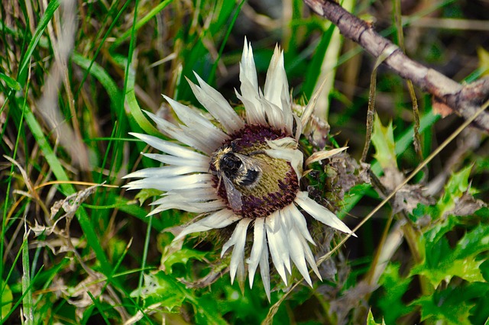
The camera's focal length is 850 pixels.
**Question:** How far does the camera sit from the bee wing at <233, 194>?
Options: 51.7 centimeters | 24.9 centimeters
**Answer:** 24.9 centimeters

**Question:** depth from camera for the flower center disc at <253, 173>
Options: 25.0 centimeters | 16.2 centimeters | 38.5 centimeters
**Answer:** 25.0 centimeters

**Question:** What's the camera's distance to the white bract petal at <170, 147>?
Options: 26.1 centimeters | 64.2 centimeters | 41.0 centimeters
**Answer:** 26.1 centimeters

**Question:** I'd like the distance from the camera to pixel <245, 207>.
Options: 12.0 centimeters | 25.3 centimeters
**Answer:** 25.3 centimeters

